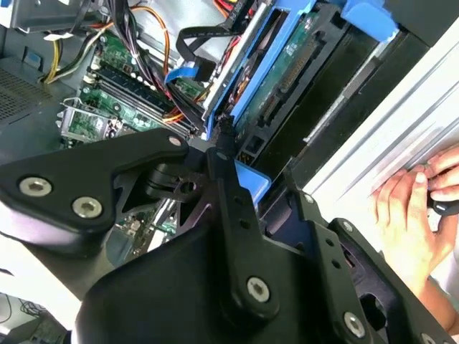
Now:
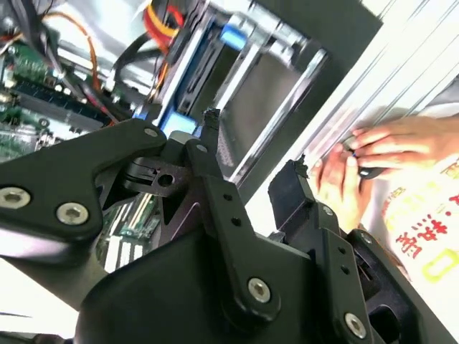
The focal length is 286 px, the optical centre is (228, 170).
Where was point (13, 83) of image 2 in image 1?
[97, 67]
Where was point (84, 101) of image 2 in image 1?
[153, 88]
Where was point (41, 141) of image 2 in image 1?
[111, 124]
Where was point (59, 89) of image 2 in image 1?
[134, 76]
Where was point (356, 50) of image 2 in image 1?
[439, 25]
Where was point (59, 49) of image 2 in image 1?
[141, 42]
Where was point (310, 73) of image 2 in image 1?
[380, 52]
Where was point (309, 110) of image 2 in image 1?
[375, 94]
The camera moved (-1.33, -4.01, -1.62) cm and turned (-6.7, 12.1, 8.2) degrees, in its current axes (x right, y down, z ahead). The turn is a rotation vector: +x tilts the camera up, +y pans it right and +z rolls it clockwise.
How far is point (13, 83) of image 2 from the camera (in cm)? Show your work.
Same point in image 1: (97, 67)
Lens distortion: small
Corrected for the turn = (97, 67) rotated by (6.7, -12.1, -8.2) degrees = (-15, 38)
Shift in y = 38 - 83 = -45 px
Pixels from centre = 38 - 170 = -132 px
Depth = (focal length * move down - pixels from centre * move ahead) / shift = (286 * (-4.01) - (-132) * (-1.62)) / (-45) = (-1146.86 - 213.84) / (-45) = -1360.7 / (-45) = 30.2 cm
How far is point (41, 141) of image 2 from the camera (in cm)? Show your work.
Same point in image 1: (111, 124)
Lens distortion: small
Corrected for the turn = (111, 124) rotated by (6.7, -12.1, -8.2) degrees = (19, 106)
Shift in y = 106 - 141 = -35 px
Pixels from centre = 106 - 170 = -64 px
Depth = (focal length * move down - pixels from centre * move ahead) / shift = (286 * (-4.01) - (-64) * (-1.62)) / (-35) = (-1146.86 - 103.68) / (-35) = -1250.54 / (-35) = 35.7 cm
